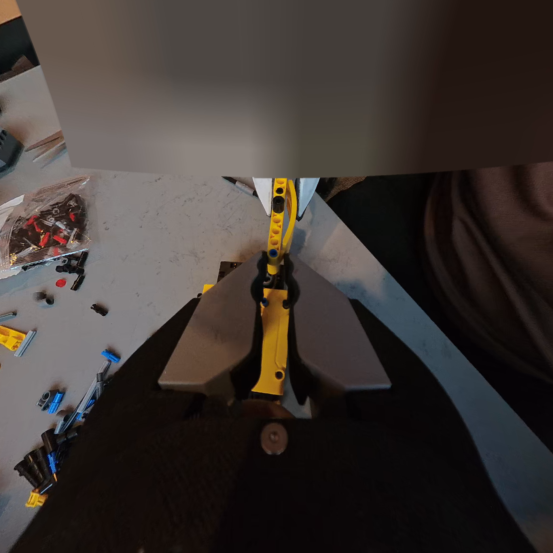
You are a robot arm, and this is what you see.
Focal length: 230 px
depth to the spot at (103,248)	0.25 meters
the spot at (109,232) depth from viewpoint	0.25 meters
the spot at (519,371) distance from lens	0.26 meters
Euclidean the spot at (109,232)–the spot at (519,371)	0.48 meters
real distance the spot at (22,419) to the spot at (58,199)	0.22 meters
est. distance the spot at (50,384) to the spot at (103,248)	0.13 meters
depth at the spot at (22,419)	0.19 meters
